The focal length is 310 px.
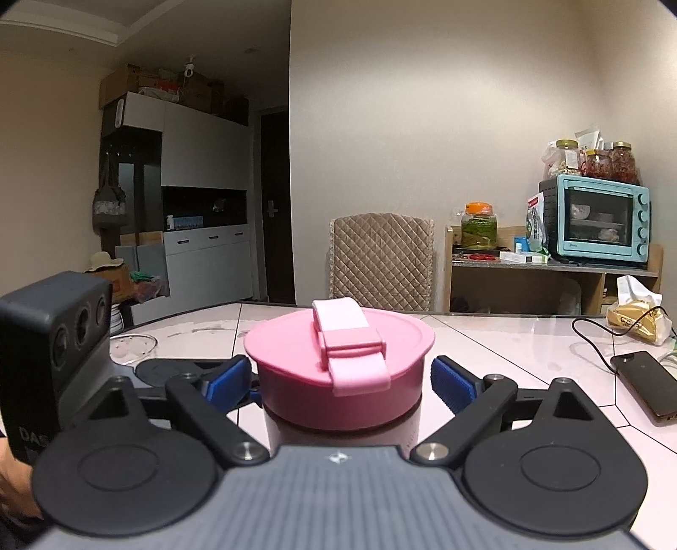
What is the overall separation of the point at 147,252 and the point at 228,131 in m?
1.377

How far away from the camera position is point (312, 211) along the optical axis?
1471 millimetres

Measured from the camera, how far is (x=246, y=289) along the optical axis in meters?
3.110

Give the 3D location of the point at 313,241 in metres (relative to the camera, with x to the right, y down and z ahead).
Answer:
(-0.125, -0.209, 1.497)

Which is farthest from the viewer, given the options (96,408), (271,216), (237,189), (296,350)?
(271,216)

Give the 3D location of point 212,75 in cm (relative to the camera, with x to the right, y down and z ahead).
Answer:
(-114.4, -188.4, 220.7)

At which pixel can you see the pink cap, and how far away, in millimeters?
(339, 364), 103 millimeters

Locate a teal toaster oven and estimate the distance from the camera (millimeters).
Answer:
[597, 220], 844 millimeters

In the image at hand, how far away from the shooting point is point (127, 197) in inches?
78.72

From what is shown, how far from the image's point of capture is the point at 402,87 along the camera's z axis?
1214 millimetres

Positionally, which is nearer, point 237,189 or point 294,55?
point 294,55

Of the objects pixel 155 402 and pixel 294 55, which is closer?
pixel 155 402

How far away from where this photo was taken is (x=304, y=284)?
1.558 m

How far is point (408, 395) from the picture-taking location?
11.7 centimetres

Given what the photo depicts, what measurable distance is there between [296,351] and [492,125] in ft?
4.622

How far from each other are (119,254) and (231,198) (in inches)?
50.98

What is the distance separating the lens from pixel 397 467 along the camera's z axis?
49 mm

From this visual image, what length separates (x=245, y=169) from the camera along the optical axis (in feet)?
9.756

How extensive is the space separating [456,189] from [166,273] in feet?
6.682

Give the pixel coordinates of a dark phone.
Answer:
(643, 383)
